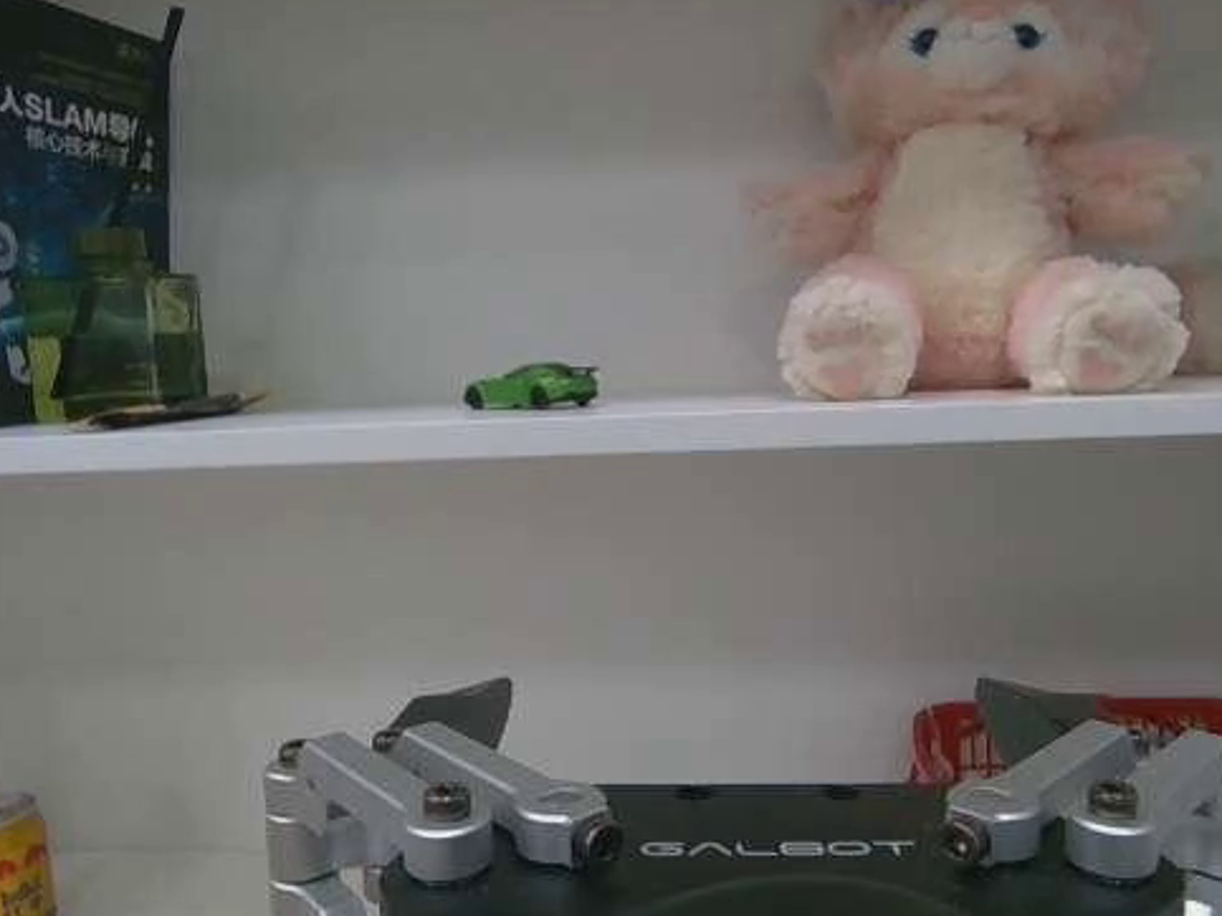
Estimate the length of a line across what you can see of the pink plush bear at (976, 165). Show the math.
Physical size ~ 20.1 cm
Edges: (822, 170), (1194, 159)
Size in pixels = sqrt((1194 - 822)**2 + (170 - 159)**2) = 372 px
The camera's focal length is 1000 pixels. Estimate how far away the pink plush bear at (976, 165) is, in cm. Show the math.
Depth = focal length * physical size / size in pixels = 1000 * 20.1 / 372 = 54.0 cm
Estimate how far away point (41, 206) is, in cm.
60.6
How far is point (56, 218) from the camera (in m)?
0.618
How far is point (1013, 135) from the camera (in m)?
0.555
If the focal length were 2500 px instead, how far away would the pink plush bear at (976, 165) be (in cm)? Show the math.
Depth = focal length * physical size / size in pixels = 2500 * 20.1 / 372 = 135.1 cm
